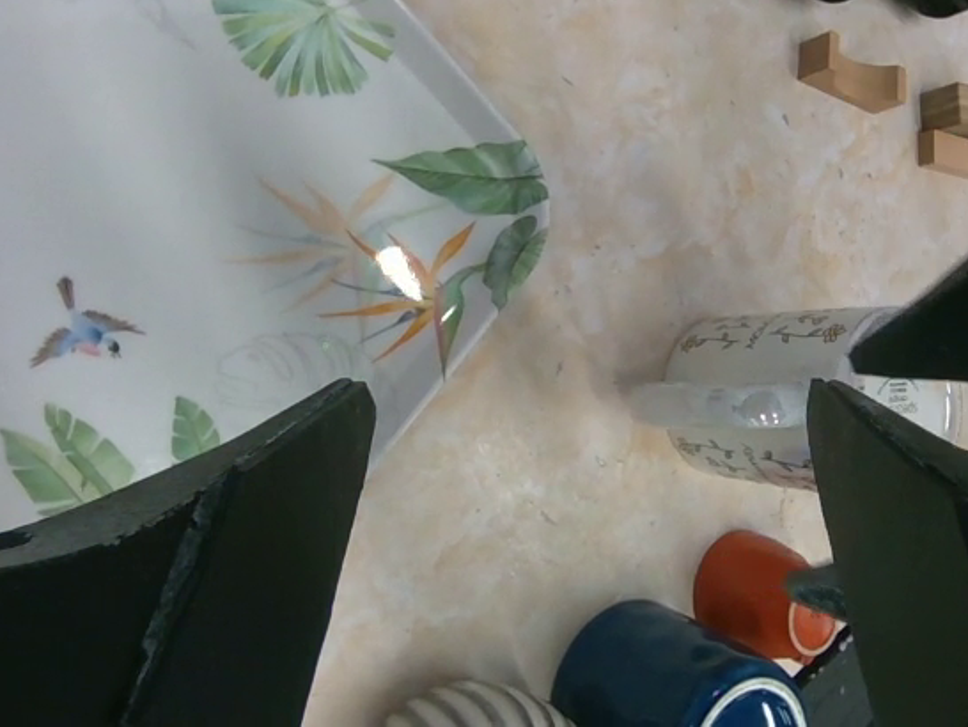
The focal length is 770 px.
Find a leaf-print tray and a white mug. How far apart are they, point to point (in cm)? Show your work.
Leaf-print tray: pixel (185, 195), depth ~ 28.3 cm
White mug: pixel (727, 399), depth ~ 32.5 cm
Difference in the image plane ~ 22.4 cm
Depth difference = 32.5 - 28.3 = 4.2 cm
Distance = sqrt(difference in the image plane**2 + depth difference**2) = sqrt(22.4**2 + 4.2**2) = 22.8 cm
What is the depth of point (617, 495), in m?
0.387
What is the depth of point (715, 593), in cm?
40.0
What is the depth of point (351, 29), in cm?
32.3
